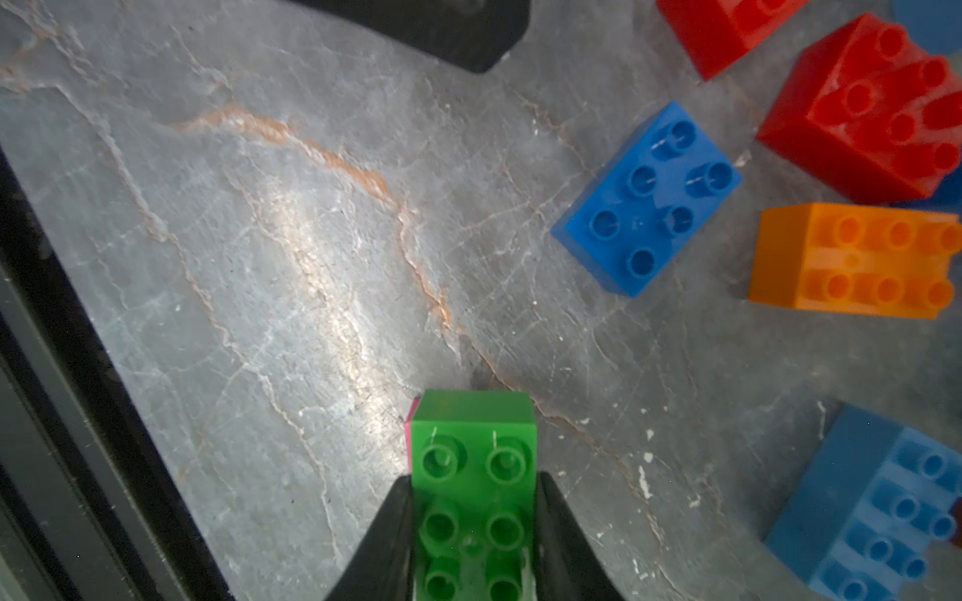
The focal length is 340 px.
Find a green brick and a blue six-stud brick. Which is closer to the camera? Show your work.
Green brick: pixel (472, 430), depth ~ 8.3 cm
Blue six-stud brick: pixel (663, 186), depth ~ 10.4 cm
Comparison: 8.3 < 10.4
Answer: green brick
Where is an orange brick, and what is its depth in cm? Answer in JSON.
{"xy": [839, 257], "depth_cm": 10.8}
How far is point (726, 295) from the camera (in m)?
0.127
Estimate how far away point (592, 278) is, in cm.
12.5
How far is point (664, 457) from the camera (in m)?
0.134
